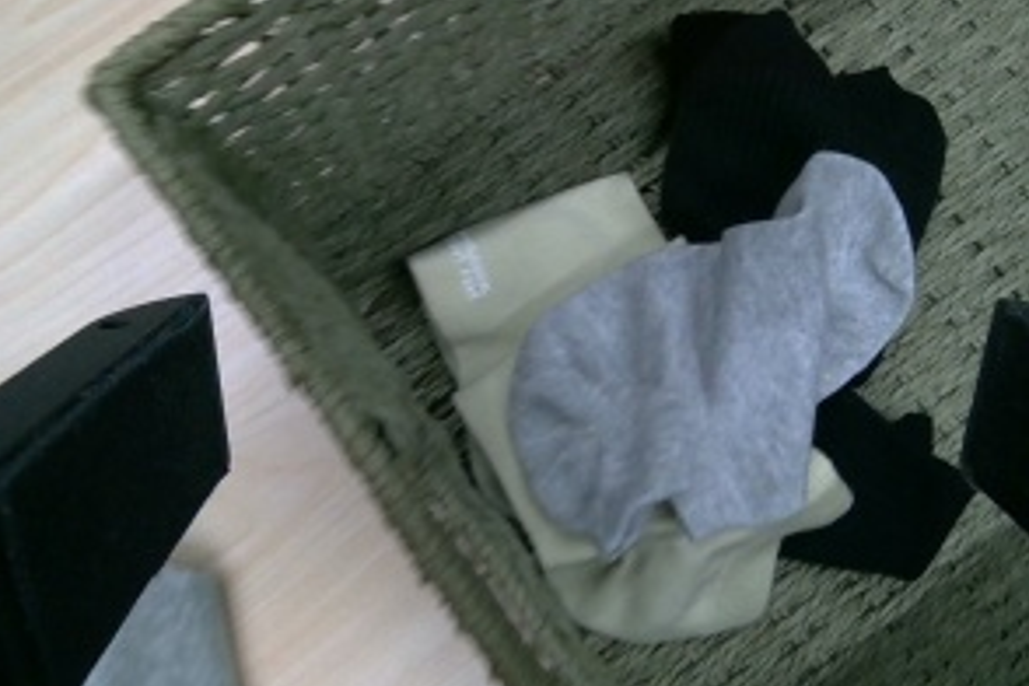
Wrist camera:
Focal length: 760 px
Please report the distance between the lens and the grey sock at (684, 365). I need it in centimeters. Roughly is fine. Looks like 20 centimeters.
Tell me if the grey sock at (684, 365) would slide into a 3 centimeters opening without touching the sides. Nope
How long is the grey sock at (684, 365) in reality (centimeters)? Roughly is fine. Around 12 centimeters, longest side.
